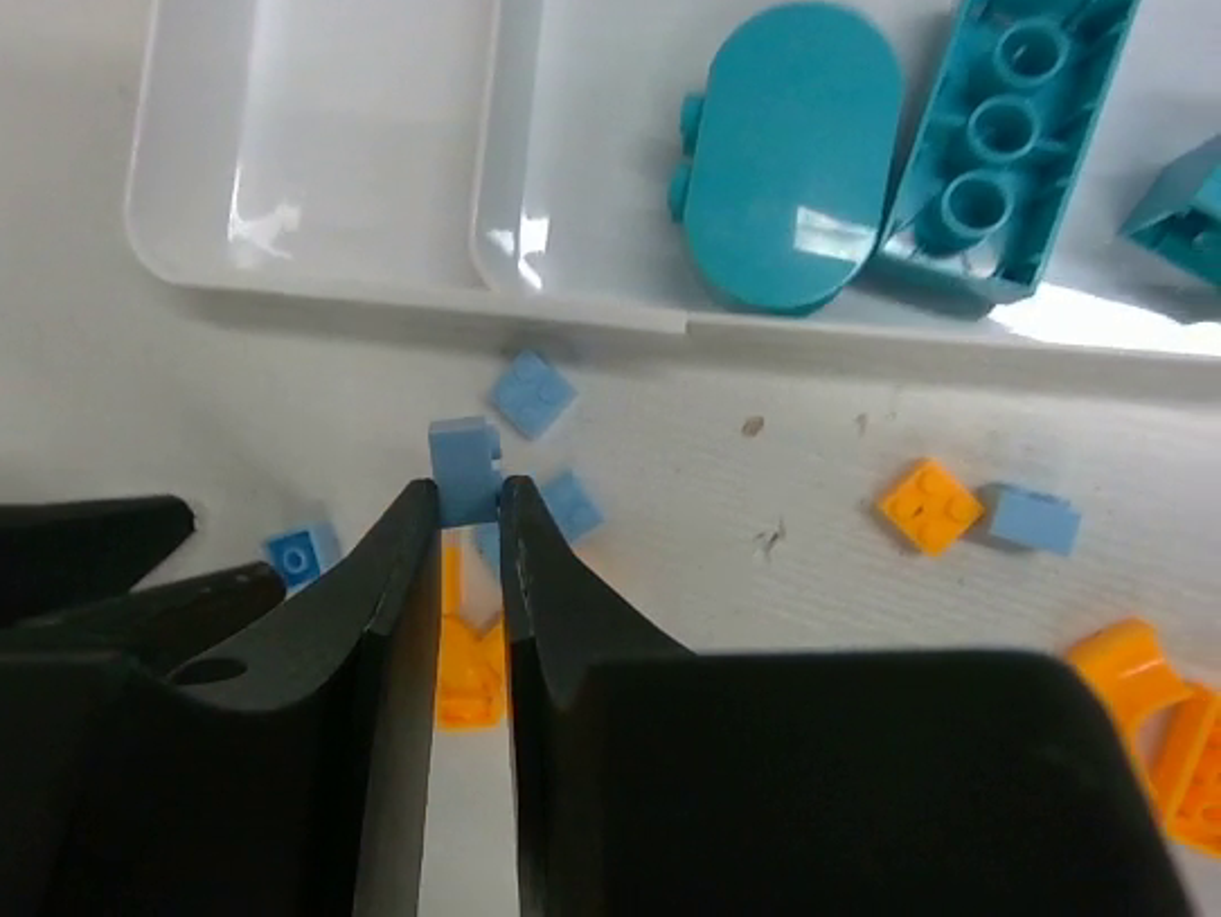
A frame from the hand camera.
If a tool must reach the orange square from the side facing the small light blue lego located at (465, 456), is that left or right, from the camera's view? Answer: left
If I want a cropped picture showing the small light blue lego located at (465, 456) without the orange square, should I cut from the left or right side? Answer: right
